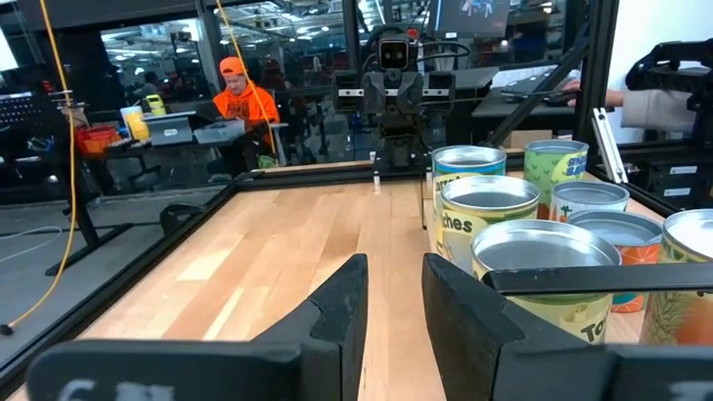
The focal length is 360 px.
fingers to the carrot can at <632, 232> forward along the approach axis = 15.9 cm
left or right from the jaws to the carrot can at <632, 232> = right
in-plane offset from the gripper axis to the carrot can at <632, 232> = right 20.2 cm, down 6.0 cm
